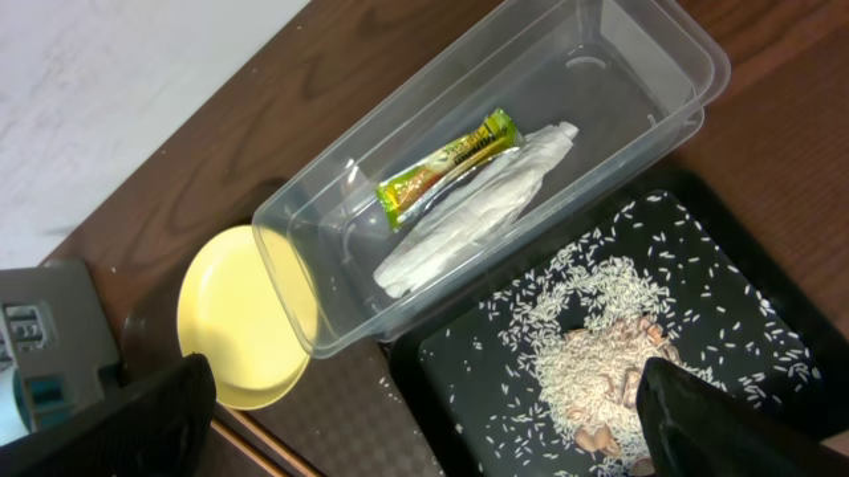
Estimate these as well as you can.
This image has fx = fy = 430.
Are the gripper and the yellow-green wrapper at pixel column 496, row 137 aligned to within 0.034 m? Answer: No
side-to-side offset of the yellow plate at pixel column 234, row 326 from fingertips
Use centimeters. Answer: Left by 20.3 cm
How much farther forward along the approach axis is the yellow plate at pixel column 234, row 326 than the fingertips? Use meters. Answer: Roughly 0.307 m
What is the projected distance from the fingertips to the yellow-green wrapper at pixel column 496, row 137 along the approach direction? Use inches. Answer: Roughly 11.2 in
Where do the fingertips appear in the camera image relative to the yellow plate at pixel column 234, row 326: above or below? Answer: Below
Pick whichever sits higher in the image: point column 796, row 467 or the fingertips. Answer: The fingertips
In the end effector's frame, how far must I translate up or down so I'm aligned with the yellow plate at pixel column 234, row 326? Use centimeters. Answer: Down by 20.9 cm
